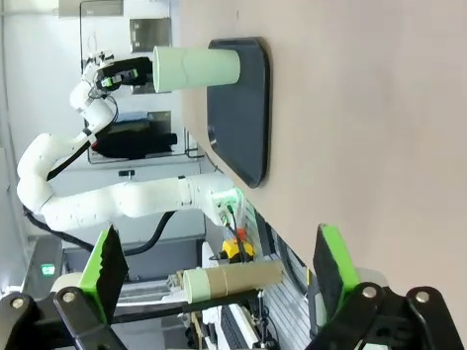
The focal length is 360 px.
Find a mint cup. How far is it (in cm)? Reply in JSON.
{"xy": [180, 67], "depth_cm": 63.0}
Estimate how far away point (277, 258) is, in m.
0.921
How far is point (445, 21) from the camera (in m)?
0.229
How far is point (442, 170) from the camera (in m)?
0.248
